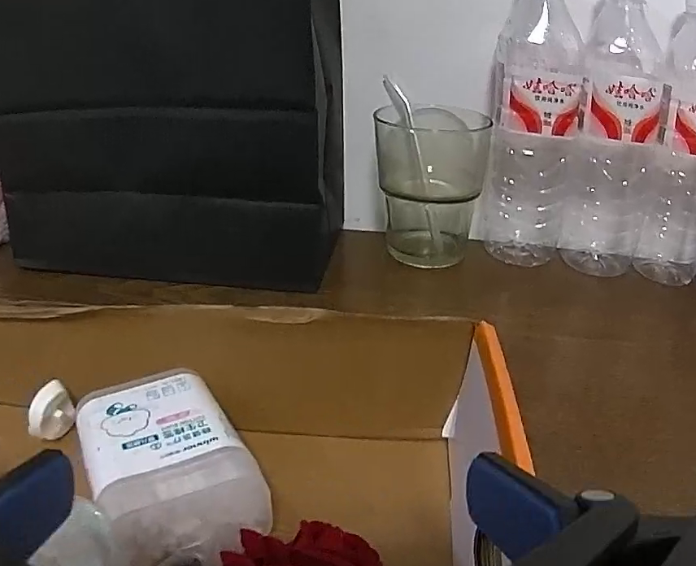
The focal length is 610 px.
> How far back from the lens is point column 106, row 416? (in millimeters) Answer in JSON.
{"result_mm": 235}
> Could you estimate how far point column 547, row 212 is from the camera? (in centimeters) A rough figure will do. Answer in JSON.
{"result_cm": 44}
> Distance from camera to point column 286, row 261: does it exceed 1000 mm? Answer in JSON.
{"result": false}
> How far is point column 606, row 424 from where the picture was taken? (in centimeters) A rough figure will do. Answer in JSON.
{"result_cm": 30}
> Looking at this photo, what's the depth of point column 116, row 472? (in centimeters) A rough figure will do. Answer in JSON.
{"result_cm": 21}
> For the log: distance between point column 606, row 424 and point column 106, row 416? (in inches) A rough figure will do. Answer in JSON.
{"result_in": 10}
